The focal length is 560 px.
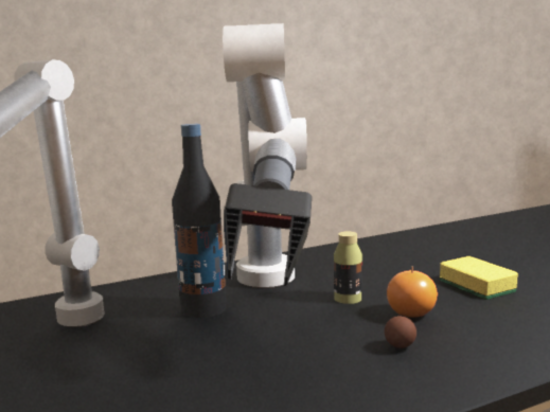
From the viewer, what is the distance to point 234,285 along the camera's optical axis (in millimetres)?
1020

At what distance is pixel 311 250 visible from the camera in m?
1.216

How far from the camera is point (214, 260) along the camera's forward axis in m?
0.872

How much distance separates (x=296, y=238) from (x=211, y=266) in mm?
189

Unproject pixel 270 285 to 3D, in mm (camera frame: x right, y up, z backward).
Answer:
(-8, -142, -996)

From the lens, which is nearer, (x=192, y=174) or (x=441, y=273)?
(x=192, y=174)

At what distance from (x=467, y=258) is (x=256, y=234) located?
384mm

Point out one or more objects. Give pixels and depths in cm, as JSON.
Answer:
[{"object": "ball", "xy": [400, 332], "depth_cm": 74.3}, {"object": "sponge", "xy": [478, 278], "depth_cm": 92.7}, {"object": "bottle", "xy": [198, 233], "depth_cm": 85.1}]

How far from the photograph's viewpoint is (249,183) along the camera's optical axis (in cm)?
96.6

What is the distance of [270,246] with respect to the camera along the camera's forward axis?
100.6 cm

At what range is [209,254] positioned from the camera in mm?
864

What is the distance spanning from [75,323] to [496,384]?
0.603 m

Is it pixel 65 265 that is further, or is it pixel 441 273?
pixel 441 273

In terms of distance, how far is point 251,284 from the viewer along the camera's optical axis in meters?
1.002

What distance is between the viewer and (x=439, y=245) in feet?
4.012

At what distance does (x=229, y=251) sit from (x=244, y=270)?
0.292 m

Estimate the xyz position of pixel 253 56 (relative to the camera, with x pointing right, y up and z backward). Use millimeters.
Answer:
(-31, 217, -824)
